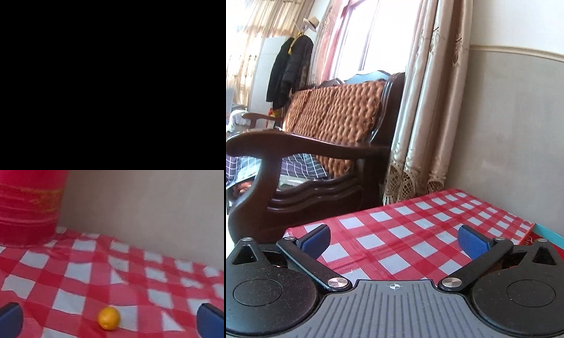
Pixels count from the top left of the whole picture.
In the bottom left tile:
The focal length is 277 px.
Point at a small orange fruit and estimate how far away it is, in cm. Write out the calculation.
Pixel: (108, 318)
Edge pixels: (107, 330), (110, 306)
Apparent size = sqrt((110 - 107)**2 + (330 - 306)**2) = 24 px
Real size ~ 2.3 cm
Distance = focal length * real size / apparent size = 277 * 2.3 / 24 = 26.5 cm
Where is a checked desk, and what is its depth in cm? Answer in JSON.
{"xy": [58, 284], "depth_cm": 30.1}
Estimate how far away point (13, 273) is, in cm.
29.2
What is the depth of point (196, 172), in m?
0.457
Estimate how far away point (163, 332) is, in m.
0.262
